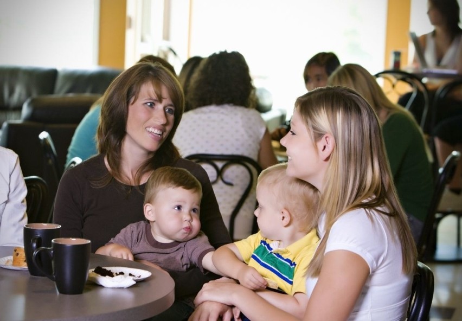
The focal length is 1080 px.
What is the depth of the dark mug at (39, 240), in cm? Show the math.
Edges: (42, 223), (42, 276)
Real size: about 11.4 cm
Apparent size = 276 - 223 = 53 px
Depth = focal length * real size / apparent size = 1080 * 11.4 / 53 = 232.3 cm
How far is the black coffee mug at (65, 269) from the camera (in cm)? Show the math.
Edges: (32, 258), (89, 258)
Real size: about 11.6 cm
Apparent size = 89 - 32 = 57 px
Depth = focal length * real size / apparent size = 1080 * 11.6 / 57 = 219.8 cm
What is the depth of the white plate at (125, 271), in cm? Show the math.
Edges: (89, 270), (150, 276)
Real size: about 13.3 cm
Apparent size = sqrt((150 - 89)^2 + (276 - 270)^2) = 61 px
Depth = focal length * real size / apparent size = 1080 * 13.3 / 61 = 235.5 cm
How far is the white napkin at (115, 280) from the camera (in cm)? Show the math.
Edges: (88, 278), (136, 282)
Real size: about 10.1 cm
Apparent size = sqrt((136 - 88)^2 + (282 - 278)^2) = 48 px
Depth = focal length * real size / apparent size = 1080 * 10.1 / 48 = 227.2 cm
